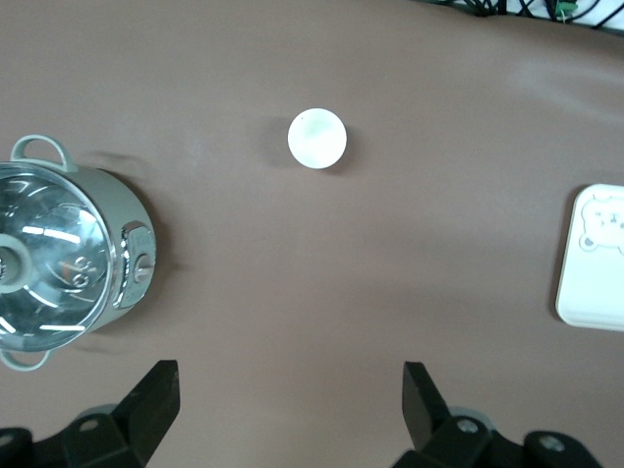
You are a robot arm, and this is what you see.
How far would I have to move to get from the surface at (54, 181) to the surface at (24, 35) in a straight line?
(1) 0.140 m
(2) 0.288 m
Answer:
2
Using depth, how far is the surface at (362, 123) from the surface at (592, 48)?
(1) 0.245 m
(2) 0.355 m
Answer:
2
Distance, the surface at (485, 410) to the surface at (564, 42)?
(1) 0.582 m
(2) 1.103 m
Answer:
1
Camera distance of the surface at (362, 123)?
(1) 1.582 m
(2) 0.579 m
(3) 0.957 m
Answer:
2
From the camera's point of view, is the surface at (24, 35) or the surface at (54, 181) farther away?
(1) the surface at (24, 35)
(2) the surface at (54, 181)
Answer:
1
